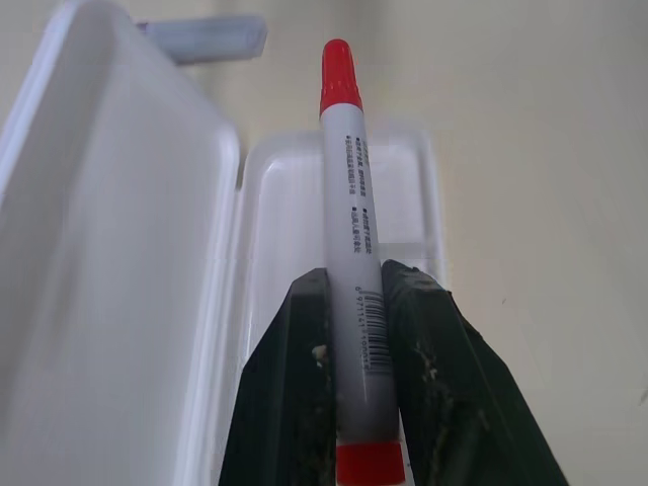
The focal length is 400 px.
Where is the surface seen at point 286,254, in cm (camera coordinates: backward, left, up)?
(-19.3, 1.8, -0.5)

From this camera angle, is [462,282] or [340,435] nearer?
[340,435]

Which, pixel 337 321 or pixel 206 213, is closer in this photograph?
pixel 337 321

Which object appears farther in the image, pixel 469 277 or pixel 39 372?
pixel 469 277

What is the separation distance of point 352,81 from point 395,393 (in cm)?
9.1

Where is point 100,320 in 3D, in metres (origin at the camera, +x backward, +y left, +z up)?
(-0.120, 0.067, -0.023)

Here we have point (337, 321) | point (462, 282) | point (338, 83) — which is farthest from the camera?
point (462, 282)

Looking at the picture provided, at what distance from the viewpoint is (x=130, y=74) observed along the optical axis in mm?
135

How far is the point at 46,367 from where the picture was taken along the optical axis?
10.2cm

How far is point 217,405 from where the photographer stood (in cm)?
16.5

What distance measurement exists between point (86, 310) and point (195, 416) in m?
0.069

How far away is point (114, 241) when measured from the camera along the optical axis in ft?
0.416

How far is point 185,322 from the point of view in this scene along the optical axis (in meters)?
0.165

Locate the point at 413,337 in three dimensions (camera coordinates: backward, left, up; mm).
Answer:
(-69, -16, -16)

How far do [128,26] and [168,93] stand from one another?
28 mm

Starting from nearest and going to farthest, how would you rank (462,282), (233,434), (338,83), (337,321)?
(233,434) < (337,321) < (338,83) < (462,282)

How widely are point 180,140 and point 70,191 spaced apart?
0.063m

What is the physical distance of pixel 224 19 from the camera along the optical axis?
0.268 metres

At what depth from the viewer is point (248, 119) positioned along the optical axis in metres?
0.232

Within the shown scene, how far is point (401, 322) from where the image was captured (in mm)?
76

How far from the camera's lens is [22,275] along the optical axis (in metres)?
0.097

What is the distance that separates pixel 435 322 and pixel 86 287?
10.0cm
